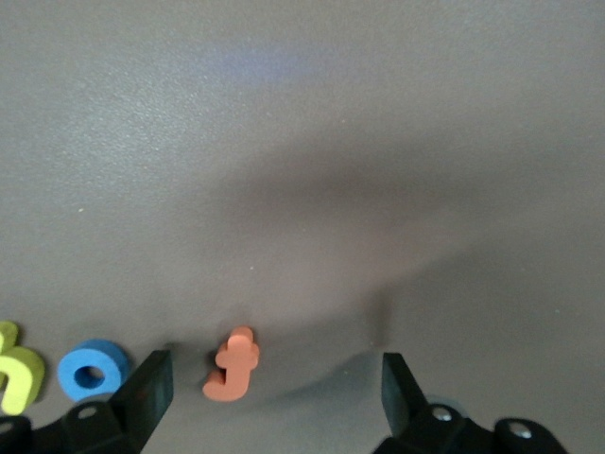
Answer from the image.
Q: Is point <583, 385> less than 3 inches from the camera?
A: No.
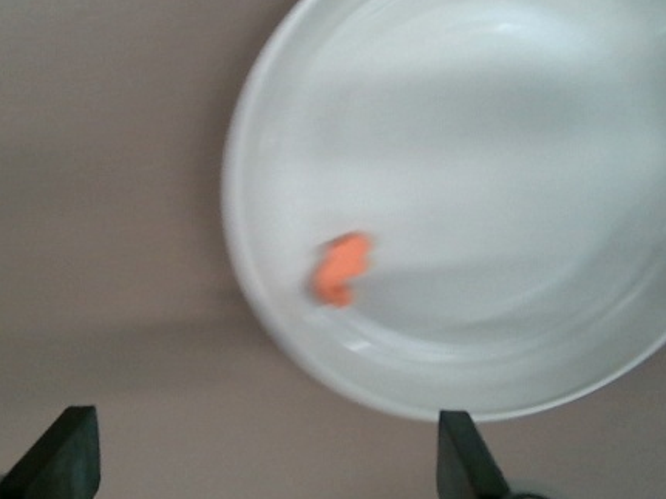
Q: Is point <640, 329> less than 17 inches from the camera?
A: Yes.
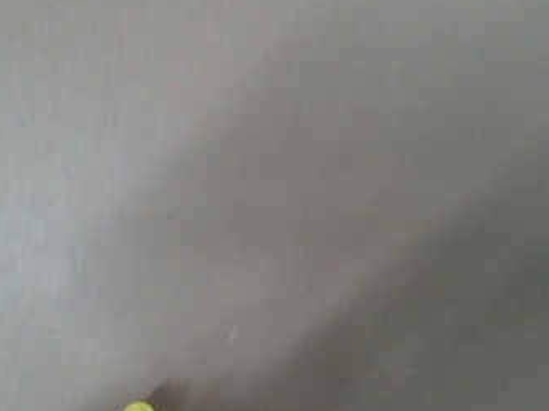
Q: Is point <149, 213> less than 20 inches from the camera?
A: Yes.
